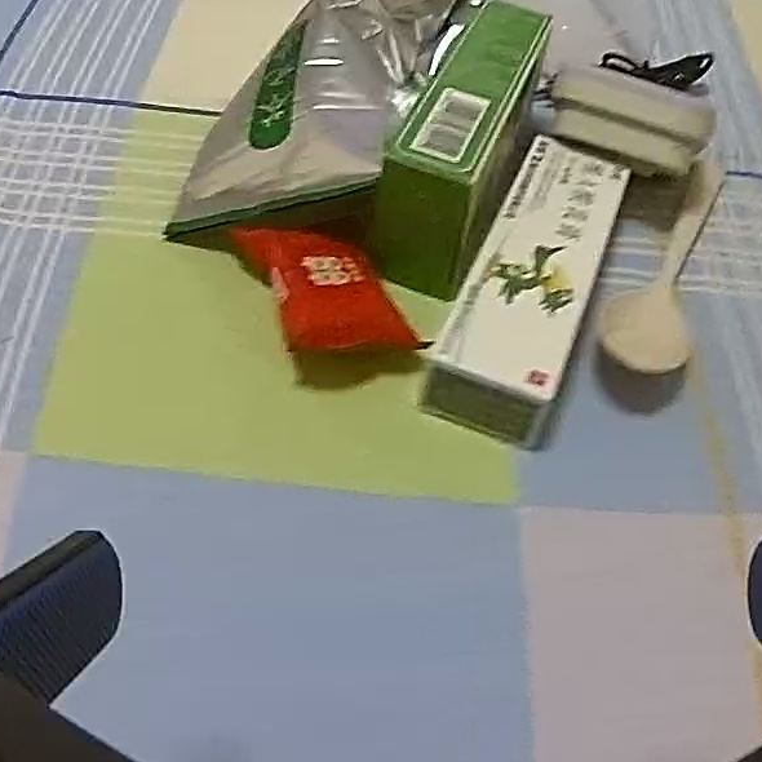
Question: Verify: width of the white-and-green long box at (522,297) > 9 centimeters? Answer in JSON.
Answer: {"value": false}

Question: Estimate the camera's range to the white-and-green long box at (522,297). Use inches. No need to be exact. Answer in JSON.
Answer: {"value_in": 12}

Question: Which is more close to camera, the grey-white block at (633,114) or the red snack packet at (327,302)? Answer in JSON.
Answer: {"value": "red snack packet"}

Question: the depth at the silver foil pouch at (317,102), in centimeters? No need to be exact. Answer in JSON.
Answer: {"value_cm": 33}

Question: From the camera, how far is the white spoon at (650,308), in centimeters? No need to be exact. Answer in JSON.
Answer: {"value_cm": 34}

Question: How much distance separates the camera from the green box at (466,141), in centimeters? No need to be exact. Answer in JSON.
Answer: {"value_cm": 31}

